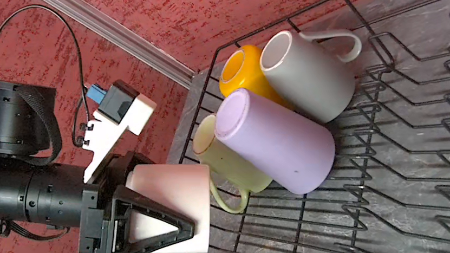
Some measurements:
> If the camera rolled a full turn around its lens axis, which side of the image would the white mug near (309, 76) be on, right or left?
Right.
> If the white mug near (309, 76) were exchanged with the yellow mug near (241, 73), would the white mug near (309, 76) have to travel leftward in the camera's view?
Yes.
